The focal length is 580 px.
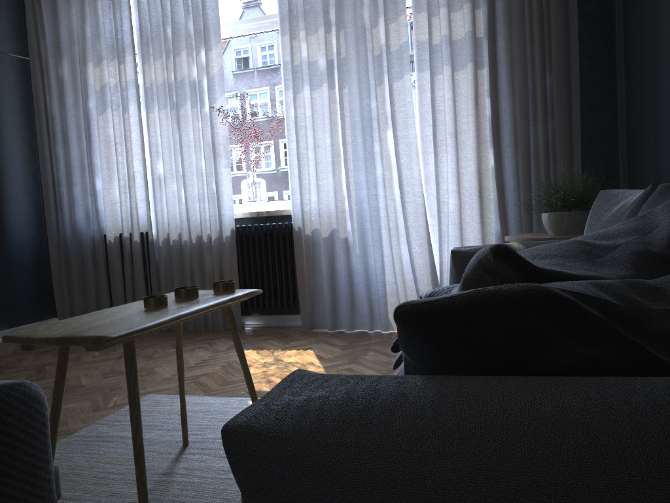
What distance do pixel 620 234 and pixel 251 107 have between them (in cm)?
371

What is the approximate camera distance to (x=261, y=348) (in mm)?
3496

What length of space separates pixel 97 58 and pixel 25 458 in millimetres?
4128

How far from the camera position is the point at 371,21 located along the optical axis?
3605 millimetres

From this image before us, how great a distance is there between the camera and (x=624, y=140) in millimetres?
3335

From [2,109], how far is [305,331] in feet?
9.43

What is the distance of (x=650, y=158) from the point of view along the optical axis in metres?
2.73

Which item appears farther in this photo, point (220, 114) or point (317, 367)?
point (220, 114)

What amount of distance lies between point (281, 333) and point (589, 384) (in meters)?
3.51

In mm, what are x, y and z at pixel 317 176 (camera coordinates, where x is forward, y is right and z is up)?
(3813, -114, 553)

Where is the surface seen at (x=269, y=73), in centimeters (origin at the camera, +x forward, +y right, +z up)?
(430, -49, 139)

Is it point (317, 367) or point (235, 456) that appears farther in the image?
point (317, 367)

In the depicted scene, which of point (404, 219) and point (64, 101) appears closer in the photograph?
point (404, 219)

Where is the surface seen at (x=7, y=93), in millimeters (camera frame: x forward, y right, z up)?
(4460, -2518, 1286)

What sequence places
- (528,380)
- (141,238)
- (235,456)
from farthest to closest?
(141,238)
(528,380)
(235,456)

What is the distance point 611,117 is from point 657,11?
104cm

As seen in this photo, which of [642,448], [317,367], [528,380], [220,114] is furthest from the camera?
[220,114]

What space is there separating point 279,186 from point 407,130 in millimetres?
1169

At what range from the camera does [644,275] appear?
0.85m

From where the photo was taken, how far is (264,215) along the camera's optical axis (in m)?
4.13

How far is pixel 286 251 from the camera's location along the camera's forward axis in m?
4.00

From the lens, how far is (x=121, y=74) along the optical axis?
165 inches

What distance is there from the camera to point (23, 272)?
4.54 meters
